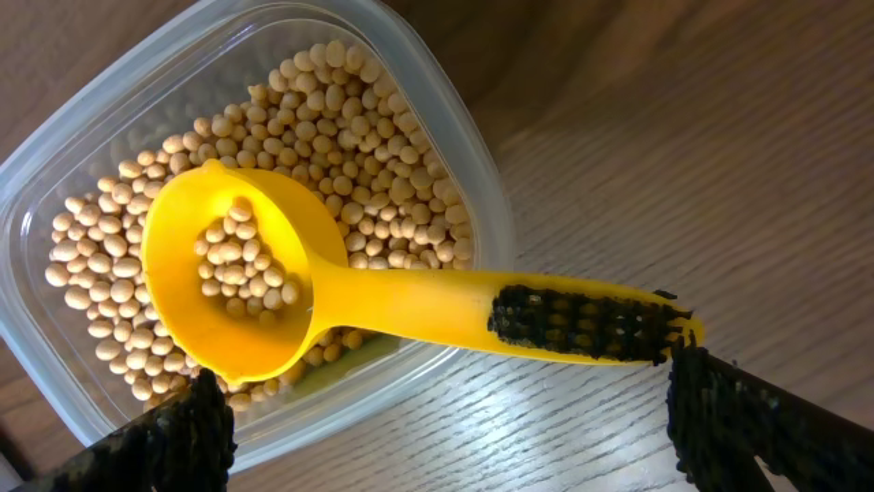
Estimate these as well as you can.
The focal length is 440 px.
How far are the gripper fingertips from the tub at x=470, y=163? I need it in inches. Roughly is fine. roughly 2 in
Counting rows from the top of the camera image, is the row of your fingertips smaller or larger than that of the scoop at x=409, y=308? The row number is larger for the fingertips.
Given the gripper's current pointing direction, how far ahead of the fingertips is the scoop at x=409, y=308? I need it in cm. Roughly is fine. 3 cm from the fingertips.
